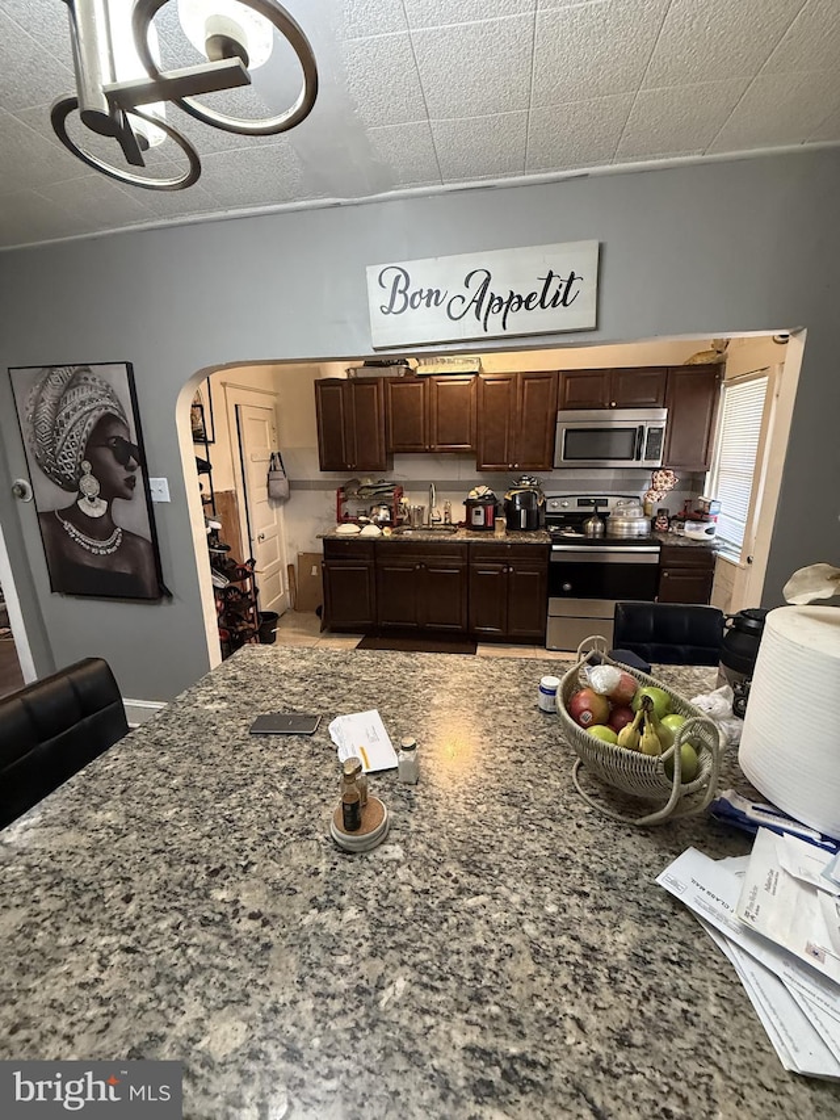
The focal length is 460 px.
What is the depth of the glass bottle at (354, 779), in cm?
86.5
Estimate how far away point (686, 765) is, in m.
0.864
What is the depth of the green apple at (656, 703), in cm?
100.6
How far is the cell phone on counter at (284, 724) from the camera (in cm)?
123.2
